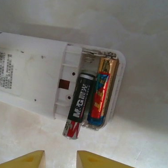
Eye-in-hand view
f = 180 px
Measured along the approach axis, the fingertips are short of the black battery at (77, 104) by 2.5 centimeters.
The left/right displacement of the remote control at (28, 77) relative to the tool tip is 2.2 centimeters left.
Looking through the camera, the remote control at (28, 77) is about 12.0 centimeters away.
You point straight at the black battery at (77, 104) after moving 1.0 centimeters right and 1.9 centimeters up.
